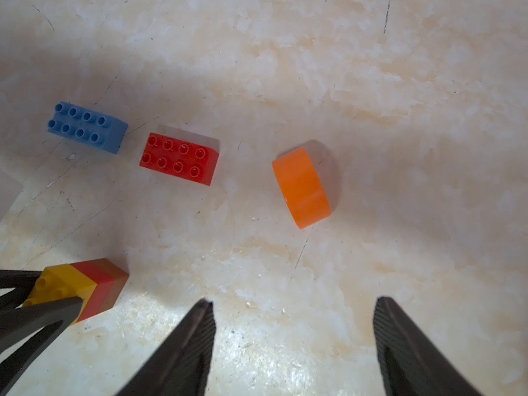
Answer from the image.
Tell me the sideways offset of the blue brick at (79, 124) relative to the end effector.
That's 212 mm to the left.
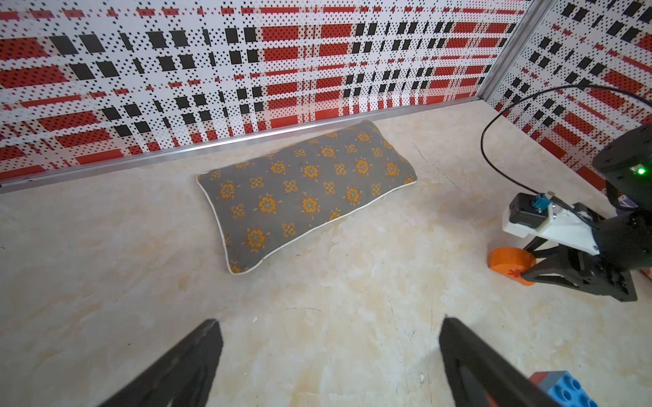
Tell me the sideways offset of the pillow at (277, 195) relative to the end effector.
That's 78 mm to the left.
